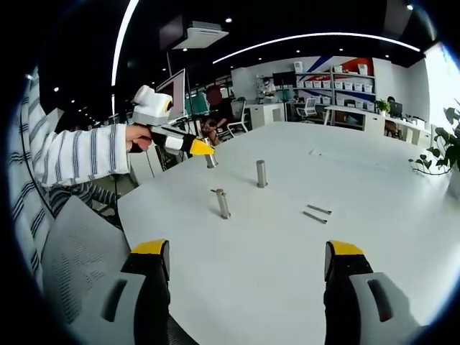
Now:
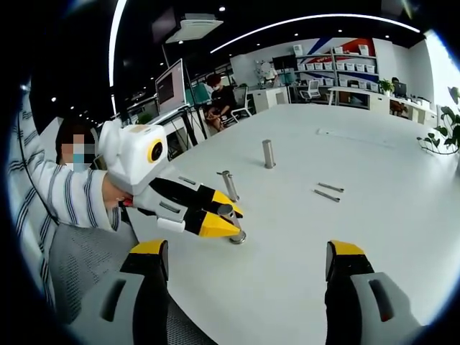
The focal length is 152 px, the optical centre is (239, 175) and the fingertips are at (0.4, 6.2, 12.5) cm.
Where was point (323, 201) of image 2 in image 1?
[312, 222]
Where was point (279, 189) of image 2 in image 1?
[269, 209]
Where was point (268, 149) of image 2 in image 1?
[261, 169]
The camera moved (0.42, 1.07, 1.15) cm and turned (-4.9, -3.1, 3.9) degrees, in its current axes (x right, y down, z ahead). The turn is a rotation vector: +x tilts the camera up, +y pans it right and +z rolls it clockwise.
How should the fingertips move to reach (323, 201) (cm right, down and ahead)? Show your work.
Same point in image 1: (312, 222)
Lens distortion: too large to triangulate
Estimated depth ≈ 22.8 cm
Right of the camera ≈ 14.3 cm
Down from the camera ≈ 4.3 cm
From the fingertips = (right, down, depth) - fingertips = (14.3, 4.3, 22.8) - (0.4, 6.2, 12.5) = (13.9, -1.9, 10.3) cm
Between the fingers? no
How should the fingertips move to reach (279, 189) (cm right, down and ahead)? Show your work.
Same point in image 1: (269, 209)
Lens distortion: small
With the camera's turn undone = (269, 209) rotated by (4.9, 3.1, -3.9) degrees = (279, 194)
Disparity in y = 194 - 189 = 5 px, too small to triangulate
Estimated depth ≈ 28.3 cm
Right of the camera = (x - centre x) · depth / focal length = (279 - 239) · 28.3 / 152 = 7.4 cm
Down from the camera = (y - centre y) · depth / focal length = (189 - 175) · 28.3 / 152 = 2.6 cm
From the fingertips = (right, down, depth) - fingertips = (7.4, 2.6, 28.3) - (0.4, 6.2, 12.5) = (7.0, -3.6, 15.8) cm
Between the fingers? no
